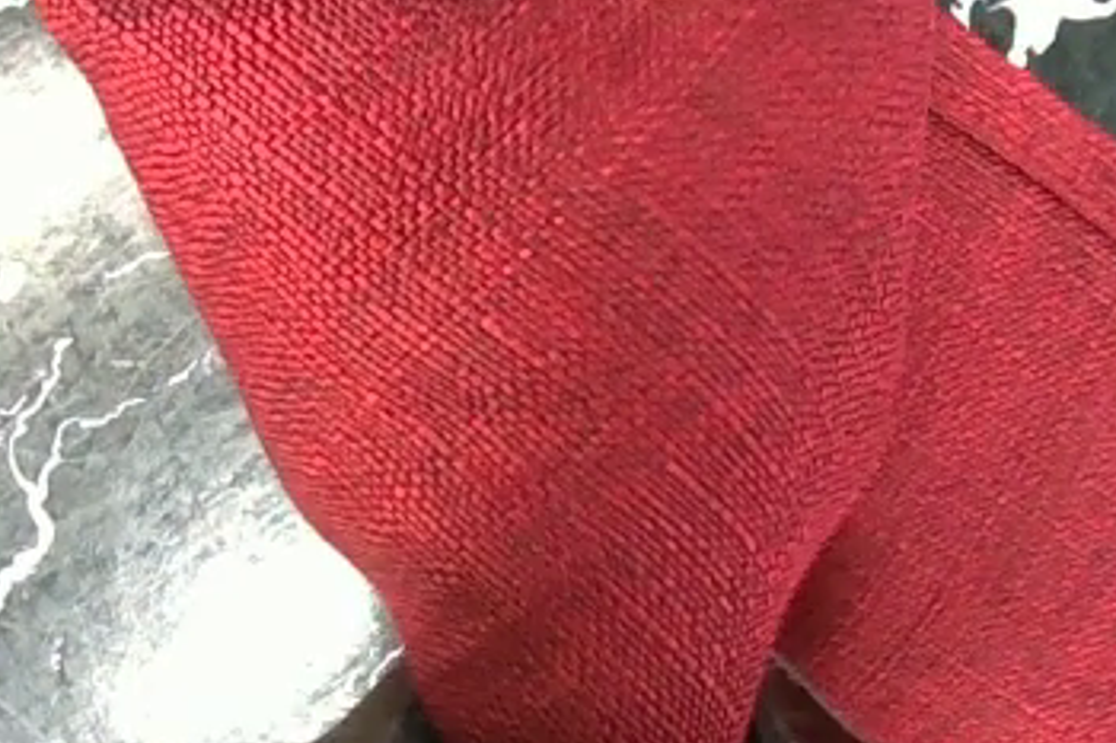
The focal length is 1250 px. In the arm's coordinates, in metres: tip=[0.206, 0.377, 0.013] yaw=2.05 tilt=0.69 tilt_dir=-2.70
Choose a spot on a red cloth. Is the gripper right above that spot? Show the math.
Red cloth: at (683, 317)
Where the gripper would land: (594, 667)
Gap right in the picture ≈ 0.006 m
Gap up in the picture ≈ 0.043 m
Picture right, in the arm's axes = (cos(yaw), sin(yaw)) = (cos(2.05), sin(2.05)) = (-0.461, 0.887)
Picture up, in the arm's axes = (-sin(yaw), cos(yaw)) = (-0.887, -0.461)
Move = gap right · picture right + gap up · picture up = 0.006 · (-0.461, 0.887) + 0.043 · (-0.887, -0.461) = (-0.041, -0.015) m
New position = tip + move = (0.206, 0.377) + (-0.041, -0.015) = (0.165, 0.362) m
Length of the move = √((-0.041)² + (-0.015)²) = 0.044 m
Lined up (within 0.02 m)? 0.044 ≥ 0.02, so no
